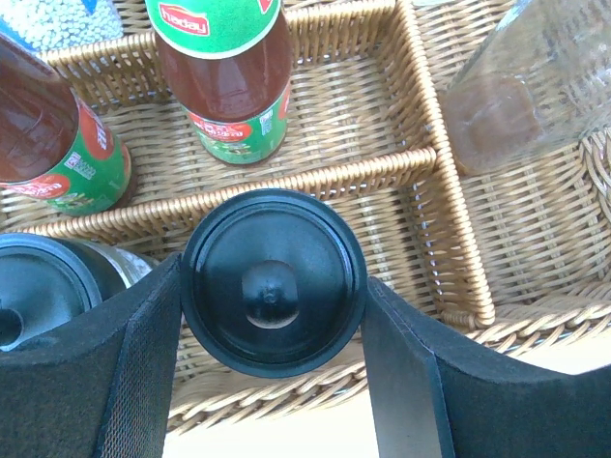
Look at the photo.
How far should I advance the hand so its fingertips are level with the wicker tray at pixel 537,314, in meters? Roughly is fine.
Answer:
0.02
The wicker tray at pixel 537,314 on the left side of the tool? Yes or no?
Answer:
No
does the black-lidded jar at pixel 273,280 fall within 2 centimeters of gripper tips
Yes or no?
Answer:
No
